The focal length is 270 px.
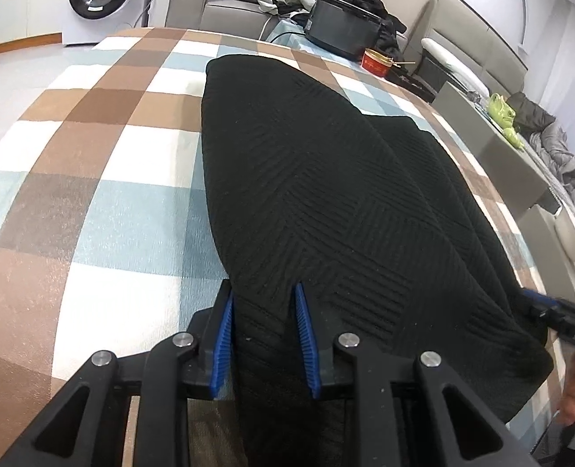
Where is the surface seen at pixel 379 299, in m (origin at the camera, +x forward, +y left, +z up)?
(0.137, -0.049, -0.035)

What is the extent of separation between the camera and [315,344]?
78mm

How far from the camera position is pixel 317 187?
6.40 inches

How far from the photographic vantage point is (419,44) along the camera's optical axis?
1.973m

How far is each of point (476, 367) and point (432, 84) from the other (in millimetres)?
2579

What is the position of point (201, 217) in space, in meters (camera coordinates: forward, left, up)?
(0.160, 0.052, 0.009)

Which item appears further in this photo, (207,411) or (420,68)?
(420,68)

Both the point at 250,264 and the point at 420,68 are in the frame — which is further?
the point at 420,68

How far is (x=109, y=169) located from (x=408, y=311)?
210 millimetres

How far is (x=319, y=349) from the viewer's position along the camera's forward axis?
0.075m

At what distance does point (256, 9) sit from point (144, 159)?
152.9 cm

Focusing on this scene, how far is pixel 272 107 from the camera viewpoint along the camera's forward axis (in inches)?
7.58

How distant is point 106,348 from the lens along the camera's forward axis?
0.099 meters

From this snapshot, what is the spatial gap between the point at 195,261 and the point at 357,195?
0.350 feet

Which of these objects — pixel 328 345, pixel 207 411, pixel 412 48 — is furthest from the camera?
pixel 412 48

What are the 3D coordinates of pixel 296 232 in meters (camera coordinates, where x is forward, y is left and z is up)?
(0.141, -0.005, 0.000)

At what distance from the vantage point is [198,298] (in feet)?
0.430

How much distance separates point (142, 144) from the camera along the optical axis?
0.586 ft

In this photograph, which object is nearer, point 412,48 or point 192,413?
point 192,413

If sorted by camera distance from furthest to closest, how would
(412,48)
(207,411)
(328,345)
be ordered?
(412,48), (207,411), (328,345)

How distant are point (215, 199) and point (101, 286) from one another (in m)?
0.077

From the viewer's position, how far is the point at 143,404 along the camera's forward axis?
0.048 metres

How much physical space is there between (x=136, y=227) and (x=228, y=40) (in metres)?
0.406
